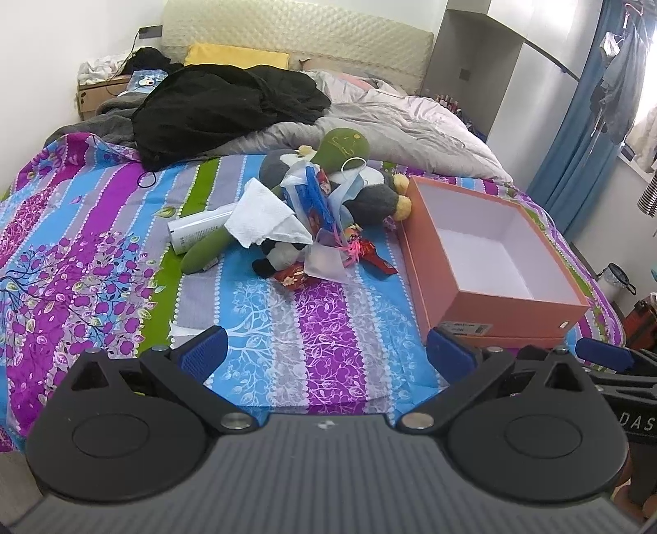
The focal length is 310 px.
point (326,319) distance from viewpoint (cm): 45.0
point (580,149) depth value (cm): 169.1
3D dist point (580,149) to point (290,316) (cm): 257.6
the tissue at (263,216) z-depth (cm): 45.1
the panda plush at (276,255) distance from the tissue at (263,216) (cm): 6.7
